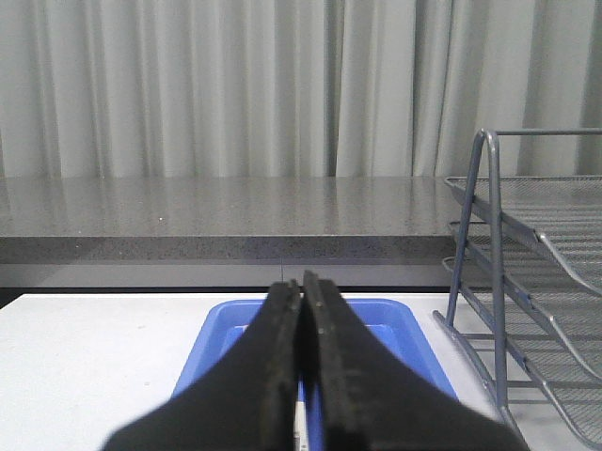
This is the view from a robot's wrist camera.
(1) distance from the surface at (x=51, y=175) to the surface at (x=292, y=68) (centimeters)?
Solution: Approximately 76.4 cm.
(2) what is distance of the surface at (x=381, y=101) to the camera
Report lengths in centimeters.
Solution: Approximately 126.3 cm.
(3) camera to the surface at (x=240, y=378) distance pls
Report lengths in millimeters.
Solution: Approximately 72 mm.
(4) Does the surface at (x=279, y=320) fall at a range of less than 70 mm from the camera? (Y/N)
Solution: N.
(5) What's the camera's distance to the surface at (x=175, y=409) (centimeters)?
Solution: Approximately 6.4 cm.
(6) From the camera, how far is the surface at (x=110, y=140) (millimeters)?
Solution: Approximately 1341 mm.
